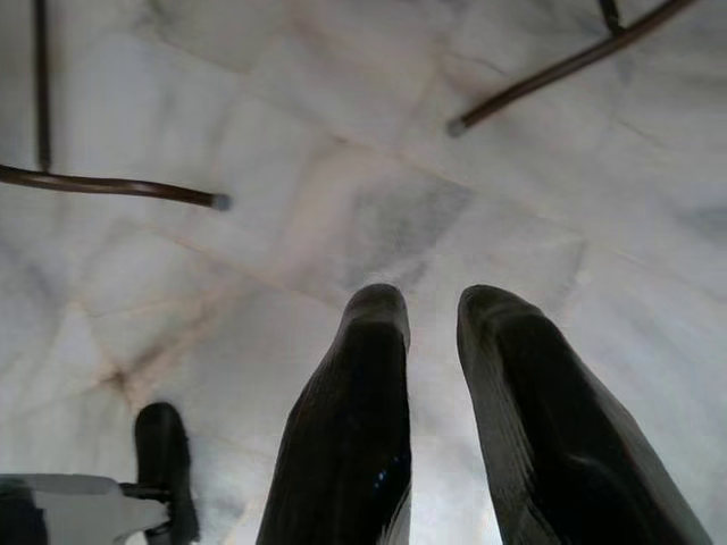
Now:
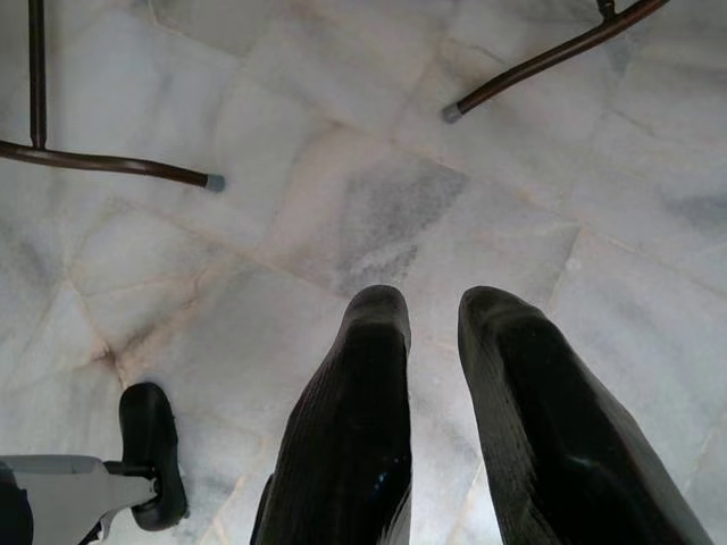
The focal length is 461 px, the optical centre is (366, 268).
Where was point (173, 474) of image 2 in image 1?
[185, 496]
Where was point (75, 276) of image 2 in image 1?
[82, 298]
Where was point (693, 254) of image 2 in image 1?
[704, 266]
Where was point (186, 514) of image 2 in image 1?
[197, 538]
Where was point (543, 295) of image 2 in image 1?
[554, 309]
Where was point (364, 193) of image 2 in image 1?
[370, 210]
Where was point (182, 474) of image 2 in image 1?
[194, 496]
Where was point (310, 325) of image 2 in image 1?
[319, 344]
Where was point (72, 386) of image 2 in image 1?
[80, 409]
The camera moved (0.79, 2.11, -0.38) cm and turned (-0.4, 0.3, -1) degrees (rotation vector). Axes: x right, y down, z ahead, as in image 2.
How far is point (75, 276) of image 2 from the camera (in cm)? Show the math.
In image 1: (82, 298)
Lens distortion: small
With the camera's turn undone = (82, 298) rotated by (0.4, -0.3, 1) degrees = (78, 290)
Parallax in y = 290 - 276 = 14 px
Pixels from centre = 290 - 268 = 22 px
Depth = (focal length * move down - pixels from centre * move ahead) / parallax = (461 * 2.11 - 22 * (-0.38)) / 14 = (972.71 - (-8.36)) / 14 = 981.07 / 14 = 70.1 cm
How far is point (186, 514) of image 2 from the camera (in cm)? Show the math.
In image 1: (197, 538)
Lens distortion: small
With the camera's turn undone = (197, 538) rotated by (0.4, -0.3, 1) degrees = (190, 531)
Parallax in y = 531 - 514 = 17 px
Pixels from centre = 531 - 268 = 263 px
Depth = (focal length * move down - pixels from centre * move ahead) / parallax = (461 * 2.11 - 263 * (-0.38)) / 17 = (972.71 - (-99.94)) / 17 = 1072.65 / 17 = 63.1 cm
